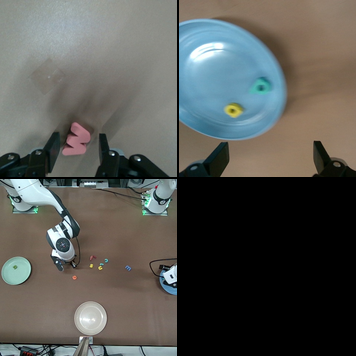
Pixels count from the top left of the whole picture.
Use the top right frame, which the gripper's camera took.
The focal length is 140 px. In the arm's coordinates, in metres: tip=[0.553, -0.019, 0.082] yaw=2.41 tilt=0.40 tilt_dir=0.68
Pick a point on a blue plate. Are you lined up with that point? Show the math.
Blue plate: at (206, 66)
Spot straight below the gripper: (277, 108)
Error right in the image: about -0.110 m
Error up in the image: about 0.063 m
Image right, in the arm's axes = (cos(yaw), sin(yaw)) = (cos(2.41), sin(2.41)) = (-0.744, 0.668)
Image up, in the arm's axes = (-sin(yaw), cos(yaw)) = (-0.668, -0.744)
Move = error right * image right + error up * image up = -0.110 * (-0.744, 0.668) + 0.063 * (-0.668, -0.744) = (0.040, -0.120) m
Goal = tip + move = (0.553, -0.019) + (0.040, -0.120) = (0.593, -0.139) m
Length of the move = sqrt(0.040^2 + (-0.120)^2) = 0.126 m
Lined up (within 0.02 m)? 0.126 >= 0.02, so no
